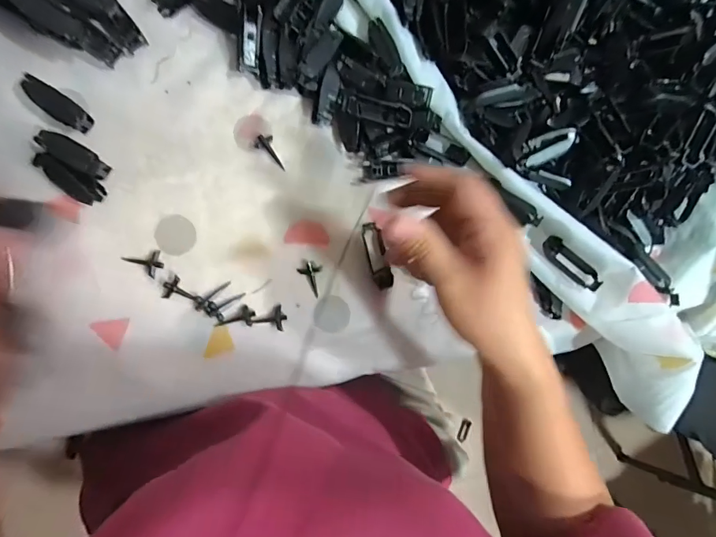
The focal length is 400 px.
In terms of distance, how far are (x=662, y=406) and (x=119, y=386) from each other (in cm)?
44.4

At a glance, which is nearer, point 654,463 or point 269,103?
point 269,103

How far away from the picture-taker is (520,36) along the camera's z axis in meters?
0.331

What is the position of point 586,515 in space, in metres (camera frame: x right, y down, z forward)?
(0.152, 0.164, 0.265)

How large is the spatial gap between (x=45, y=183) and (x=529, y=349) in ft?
1.160

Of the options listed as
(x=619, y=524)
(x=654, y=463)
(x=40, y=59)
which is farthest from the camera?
(x=654, y=463)

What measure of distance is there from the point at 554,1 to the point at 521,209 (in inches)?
6.44

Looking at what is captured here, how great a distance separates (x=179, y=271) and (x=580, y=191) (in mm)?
337

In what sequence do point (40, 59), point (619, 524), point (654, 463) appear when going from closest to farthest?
point (619, 524) → point (40, 59) → point (654, 463)

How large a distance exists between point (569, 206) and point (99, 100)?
15.38 inches

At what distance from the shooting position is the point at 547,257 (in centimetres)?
34.4

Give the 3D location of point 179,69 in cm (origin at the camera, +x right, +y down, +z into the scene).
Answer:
(-14.3, -16.0, 31.9)

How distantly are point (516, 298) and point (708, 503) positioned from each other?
4.251 feet

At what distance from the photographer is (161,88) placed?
1.044 feet

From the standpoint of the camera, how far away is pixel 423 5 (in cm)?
32.1

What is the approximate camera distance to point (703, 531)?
1056 millimetres

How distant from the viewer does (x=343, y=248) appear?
13.21 inches

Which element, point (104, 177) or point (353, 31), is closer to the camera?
point (104, 177)

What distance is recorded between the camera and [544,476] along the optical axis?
26.3 cm

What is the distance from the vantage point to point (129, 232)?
0.311 meters

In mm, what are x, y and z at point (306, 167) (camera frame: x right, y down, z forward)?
(-43, -85, 334)

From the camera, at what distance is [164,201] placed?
1.045 ft

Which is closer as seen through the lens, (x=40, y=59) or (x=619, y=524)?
(x=619, y=524)
